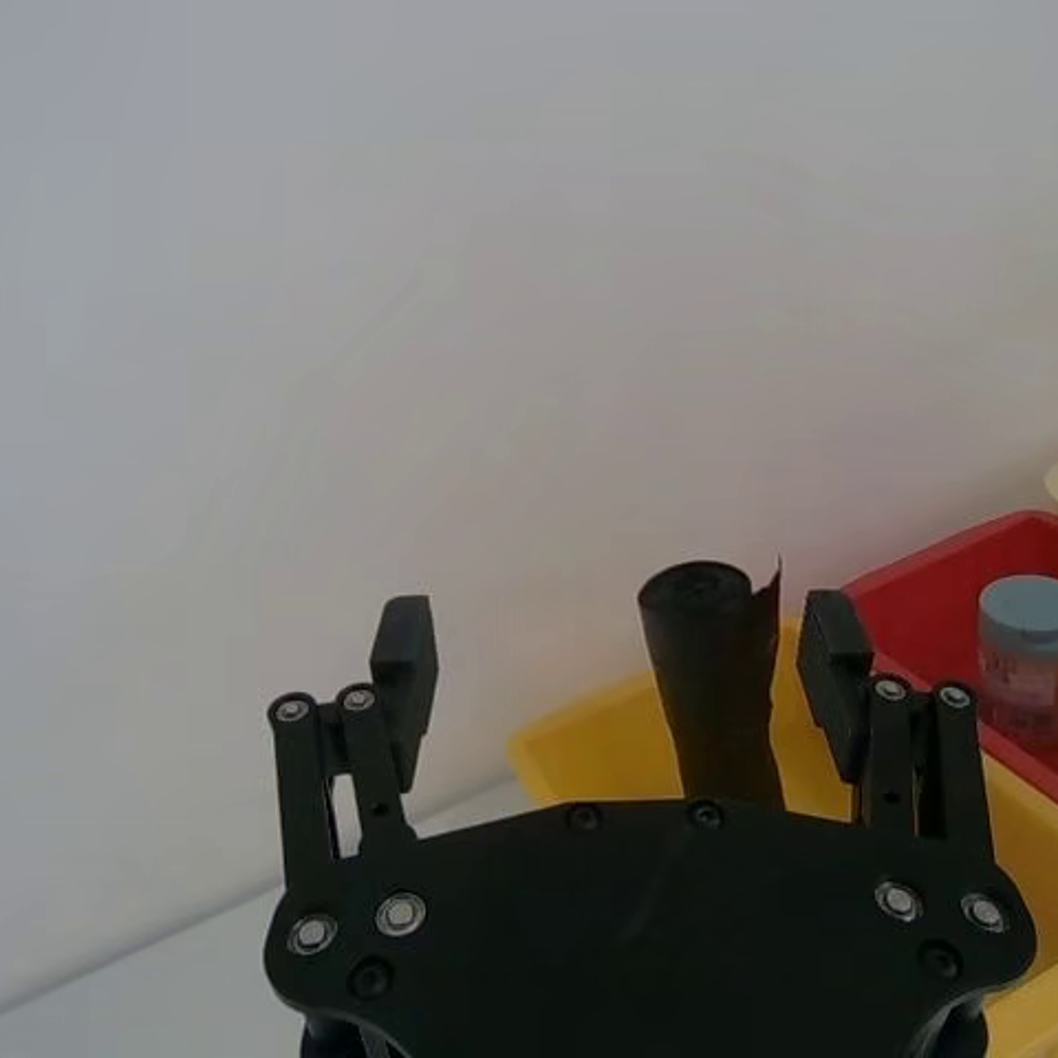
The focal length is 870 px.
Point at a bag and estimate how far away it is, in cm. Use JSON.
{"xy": [710, 686], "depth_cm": 31.9}
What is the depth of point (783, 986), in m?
0.10
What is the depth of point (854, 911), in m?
0.11
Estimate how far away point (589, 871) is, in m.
0.12
